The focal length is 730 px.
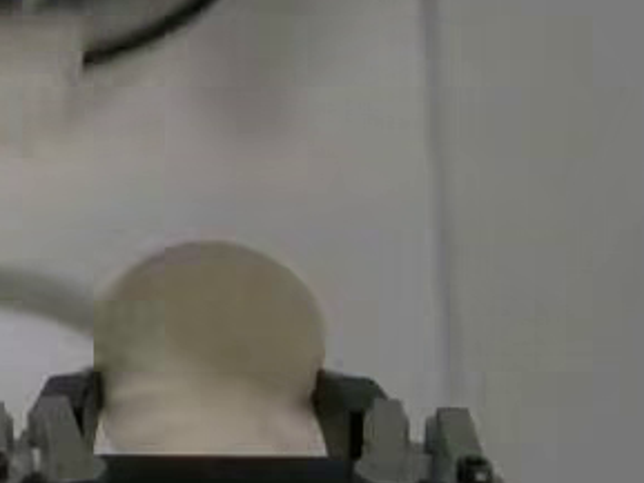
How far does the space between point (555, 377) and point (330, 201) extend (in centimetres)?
18.8

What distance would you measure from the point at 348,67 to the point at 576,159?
0.189 metres

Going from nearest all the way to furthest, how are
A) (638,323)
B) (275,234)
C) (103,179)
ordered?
(638,323) → (103,179) → (275,234)

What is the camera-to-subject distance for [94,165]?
1.556 feet

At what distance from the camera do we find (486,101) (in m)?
0.534

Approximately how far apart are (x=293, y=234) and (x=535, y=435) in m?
0.202

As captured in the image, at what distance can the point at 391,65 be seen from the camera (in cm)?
59.3

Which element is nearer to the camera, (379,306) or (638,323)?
(638,323)

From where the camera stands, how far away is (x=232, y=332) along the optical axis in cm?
22.6

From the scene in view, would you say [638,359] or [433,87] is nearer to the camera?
[638,359]

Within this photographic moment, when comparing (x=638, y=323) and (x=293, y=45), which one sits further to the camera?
(x=293, y=45)

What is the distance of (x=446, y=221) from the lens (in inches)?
22.62

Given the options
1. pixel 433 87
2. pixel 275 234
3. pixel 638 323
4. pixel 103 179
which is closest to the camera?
pixel 638 323

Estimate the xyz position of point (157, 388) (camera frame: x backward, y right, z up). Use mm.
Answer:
(-216, -50, -44)

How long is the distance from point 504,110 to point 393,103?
9.9cm

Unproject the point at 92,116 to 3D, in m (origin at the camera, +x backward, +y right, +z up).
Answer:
(-0.478, -0.157, 0.086)

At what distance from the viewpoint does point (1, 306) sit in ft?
1.430

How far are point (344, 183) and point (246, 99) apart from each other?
3.83 inches

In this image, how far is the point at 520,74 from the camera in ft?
1.660

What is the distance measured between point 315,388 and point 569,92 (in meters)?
0.312

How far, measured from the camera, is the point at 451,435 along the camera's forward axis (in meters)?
0.179

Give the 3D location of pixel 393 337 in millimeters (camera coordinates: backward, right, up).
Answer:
(-565, 49, -70)

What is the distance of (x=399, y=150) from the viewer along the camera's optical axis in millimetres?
586
